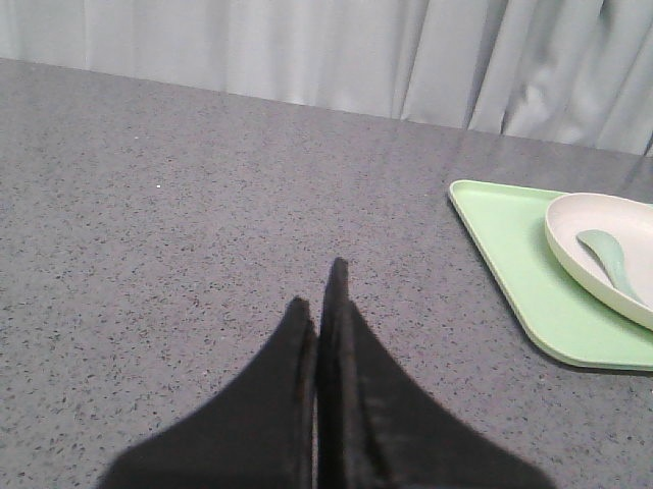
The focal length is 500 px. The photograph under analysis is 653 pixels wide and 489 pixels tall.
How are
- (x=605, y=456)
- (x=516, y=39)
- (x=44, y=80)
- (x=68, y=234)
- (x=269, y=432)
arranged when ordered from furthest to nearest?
(x=516, y=39) → (x=44, y=80) → (x=68, y=234) → (x=605, y=456) → (x=269, y=432)

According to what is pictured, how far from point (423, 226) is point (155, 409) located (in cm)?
30.6

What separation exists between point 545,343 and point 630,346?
0.285 feet

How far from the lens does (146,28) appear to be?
650 millimetres

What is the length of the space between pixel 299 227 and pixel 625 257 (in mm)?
333

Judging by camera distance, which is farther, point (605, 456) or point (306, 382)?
point (605, 456)

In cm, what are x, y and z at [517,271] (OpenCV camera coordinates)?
(17.2, 4.5, 45.4)

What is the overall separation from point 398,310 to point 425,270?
65 millimetres

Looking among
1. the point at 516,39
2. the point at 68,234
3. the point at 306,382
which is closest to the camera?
the point at 306,382

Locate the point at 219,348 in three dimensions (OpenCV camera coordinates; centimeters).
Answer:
(-6.9, 8.1, 32.1)

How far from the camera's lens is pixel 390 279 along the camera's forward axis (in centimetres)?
41.4

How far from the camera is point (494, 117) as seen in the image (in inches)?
30.06

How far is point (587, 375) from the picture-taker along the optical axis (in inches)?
14.29

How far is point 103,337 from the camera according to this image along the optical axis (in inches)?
12.27

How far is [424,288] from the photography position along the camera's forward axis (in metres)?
0.412

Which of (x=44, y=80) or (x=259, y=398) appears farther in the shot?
(x=44, y=80)

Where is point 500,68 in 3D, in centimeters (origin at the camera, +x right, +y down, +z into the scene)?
(24.7, -21.9, 71.8)

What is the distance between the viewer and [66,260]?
0.363 meters

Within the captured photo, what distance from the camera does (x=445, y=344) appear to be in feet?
1.181

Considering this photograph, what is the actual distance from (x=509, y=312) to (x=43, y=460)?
0.332m

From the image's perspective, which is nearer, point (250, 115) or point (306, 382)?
point (306, 382)

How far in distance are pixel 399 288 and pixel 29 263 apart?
10.77 inches

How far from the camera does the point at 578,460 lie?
0.300 meters
